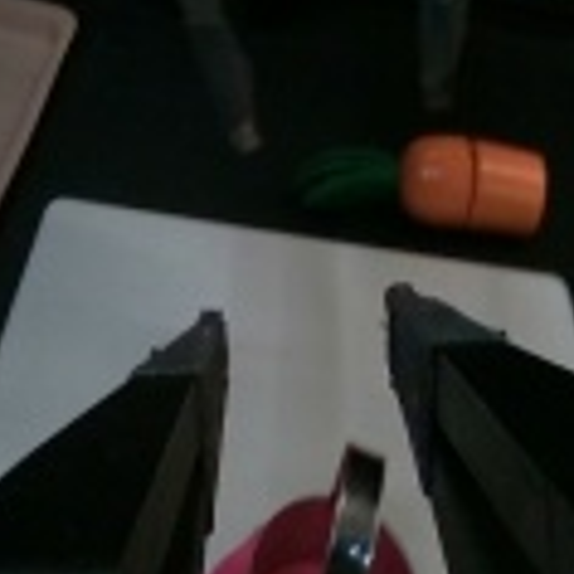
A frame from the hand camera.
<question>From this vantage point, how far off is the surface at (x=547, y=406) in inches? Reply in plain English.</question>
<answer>Relative to the camera, the surface at (x=547, y=406) sits at a depth of 3.7 inches.</answer>
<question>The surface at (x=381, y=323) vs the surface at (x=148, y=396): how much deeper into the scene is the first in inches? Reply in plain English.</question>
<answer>The surface at (x=381, y=323) is more remote from the camera than the surface at (x=148, y=396) by 10.6 inches.</answer>
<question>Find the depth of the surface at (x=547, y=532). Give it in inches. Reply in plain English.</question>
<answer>From the lens, the surface at (x=547, y=532) is about 3.2 inches away.</answer>
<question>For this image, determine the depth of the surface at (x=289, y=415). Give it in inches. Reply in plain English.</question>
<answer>The range from the camera to the surface at (x=289, y=415) is 13.3 inches.</answer>
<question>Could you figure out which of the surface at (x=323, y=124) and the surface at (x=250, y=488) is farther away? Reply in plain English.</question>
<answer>For the surface at (x=323, y=124) versus the surface at (x=250, y=488), the deeper object is the surface at (x=323, y=124).</answer>
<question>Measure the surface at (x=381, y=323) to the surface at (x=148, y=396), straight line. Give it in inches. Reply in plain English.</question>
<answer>From the surface at (x=381, y=323) to the surface at (x=148, y=396) it is 10.9 inches.</answer>
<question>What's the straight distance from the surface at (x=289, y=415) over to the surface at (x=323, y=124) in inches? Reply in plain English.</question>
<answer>The actual distance between the surface at (x=289, y=415) and the surface at (x=323, y=124) is close to 7.0 inches.</answer>
